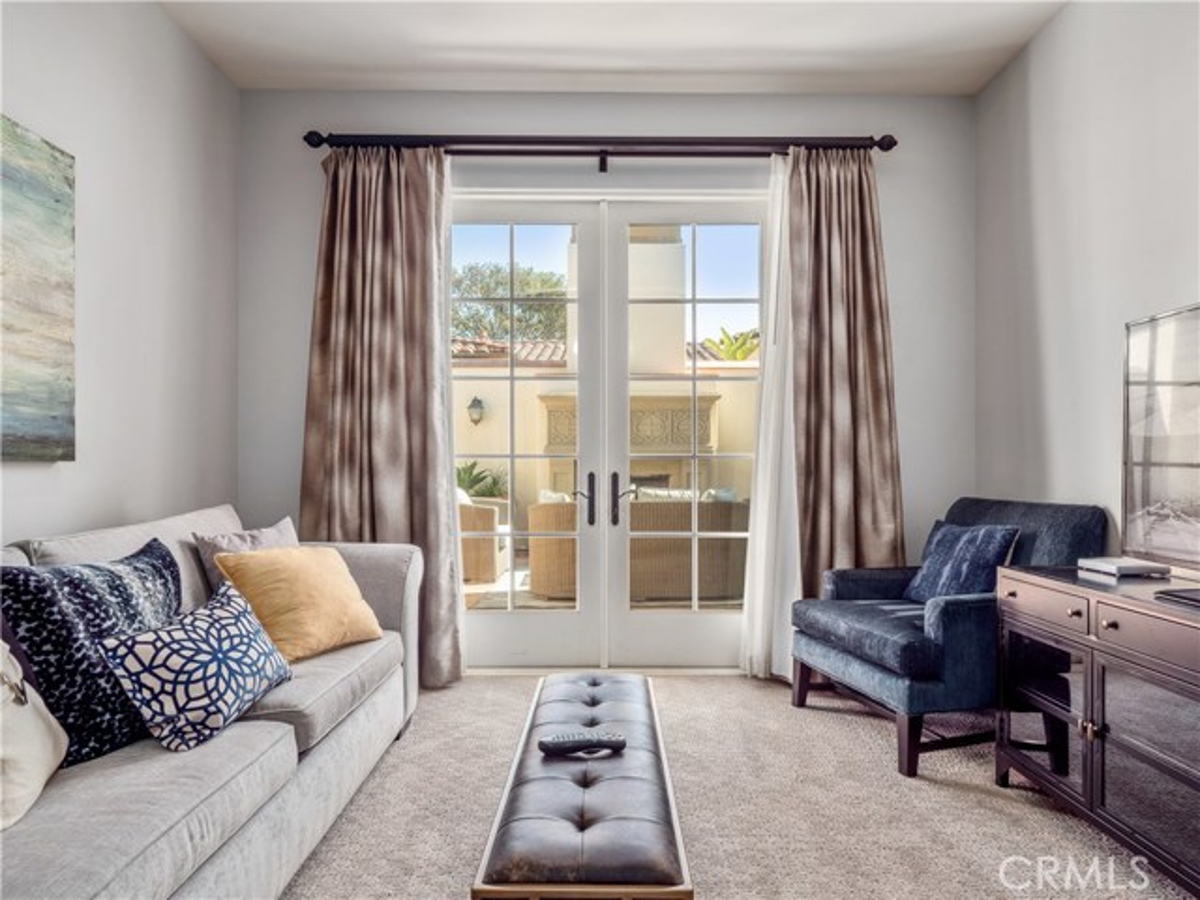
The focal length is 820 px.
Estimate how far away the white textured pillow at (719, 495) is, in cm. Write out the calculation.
Endpoints: (701, 495), (736, 495)
True span ~ 18.3 cm
Span in the image = 736 - 701 = 35 px
Depth = focal length * true span / span in the image = 820 * 18.3 / 35 = 428.7 cm
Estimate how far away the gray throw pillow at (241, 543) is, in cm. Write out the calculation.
Endpoints: (200, 562), (295, 529)
True span ~ 34.1 cm
Span in the image = sqrt((295 - 200)**2 + (562 - 529)**2) = 101 px
Depth = focal length * true span / span in the image = 820 * 34.1 / 101 = 276.9 cm
